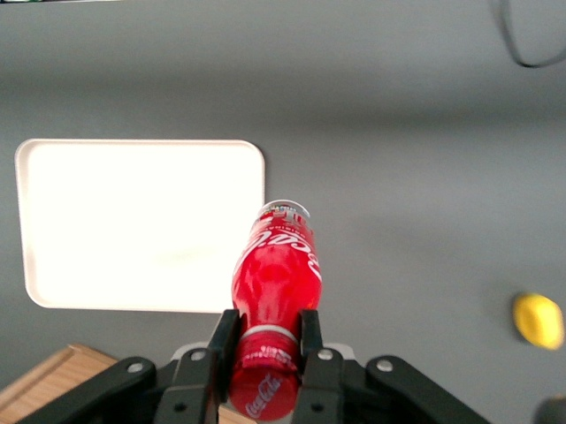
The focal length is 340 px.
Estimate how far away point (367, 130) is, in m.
0.510
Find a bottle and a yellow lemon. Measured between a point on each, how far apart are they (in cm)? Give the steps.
Bottle: pixel (276, 269), depth ≈ 15.7 cm
Yellow lemon: pixel (537, 320), depth ≈ 51.2 cm
Gap in the image plane ≈ 40.9 cm
Depth gap = 51.2 − 15.7 = 35.5 cm
Total distance = √(gap in the image plane² + depth gap²) = √(40.9² + 35.5²) = 54.2 cm
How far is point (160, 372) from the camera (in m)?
0.105
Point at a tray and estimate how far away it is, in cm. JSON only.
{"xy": [133, 221], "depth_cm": 52.4}
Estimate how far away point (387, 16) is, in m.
0.494
